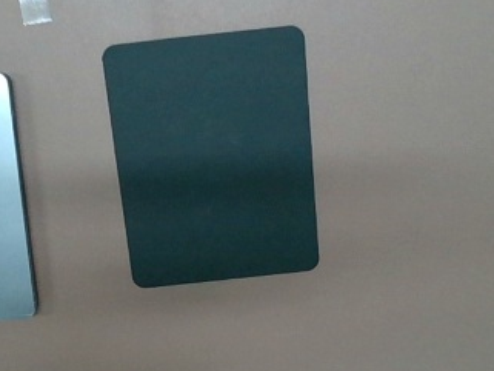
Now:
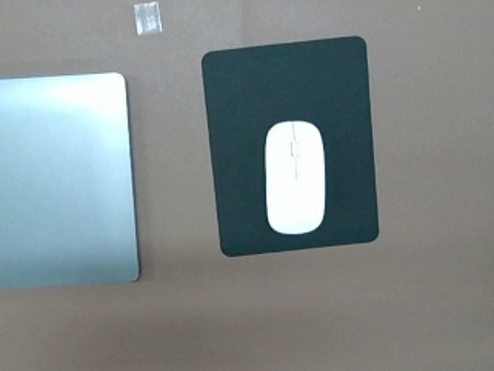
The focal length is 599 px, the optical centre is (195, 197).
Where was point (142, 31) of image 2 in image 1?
[28, 20]
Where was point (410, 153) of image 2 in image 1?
[356, 166]
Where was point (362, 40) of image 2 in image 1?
[299, 31]
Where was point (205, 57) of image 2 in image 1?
[107, 52]
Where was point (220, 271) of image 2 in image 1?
[134, 304]
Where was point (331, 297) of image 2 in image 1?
[263, 333]
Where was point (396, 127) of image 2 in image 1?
[339, 136]
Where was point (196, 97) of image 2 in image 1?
[97, 101]
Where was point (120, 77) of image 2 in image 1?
[2, 78]
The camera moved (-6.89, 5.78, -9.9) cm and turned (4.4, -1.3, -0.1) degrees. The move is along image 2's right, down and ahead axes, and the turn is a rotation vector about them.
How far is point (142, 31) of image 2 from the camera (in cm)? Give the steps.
Match in image 1: (28, 20)
Lens distortion: small
Without the rotation = (28, 20) rotated by (-4.4, 1.3, 0.1) degrees = (46, 70)
Parallax in x = 46 - 142 = -96 px
Pixels from centre = 46 - 195 = -149 px
Depth = (focal length * move right - pixels from centre * move ahead) / parallax = (599 * (-6.89) - (-149) * (-9.9)) / (-96) = (-4127.11 - 1475.1) / (-96) = -5602.21 / (-96) = 58.4 cm
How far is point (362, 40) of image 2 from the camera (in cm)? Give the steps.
Match in image 1: (299, 31)
Lens distortion: small
Without the rotation = (299, 31) rotated by (-4.4, 1.3, 0.1) degrees = (311, 79)
Parallax in x = 311 - 362 = -51 px
Pixels from centre = 311 - 195 = 116 px
Depth = (focal length * move right - pixels from centre * move ahead) / parallax = (599 * (-6.89) - 116 * (-9.9)) / (-51) = (-4127.11 - (-1148.4)) / (-51) = -2978.71 / (-51) = 58.4 cm
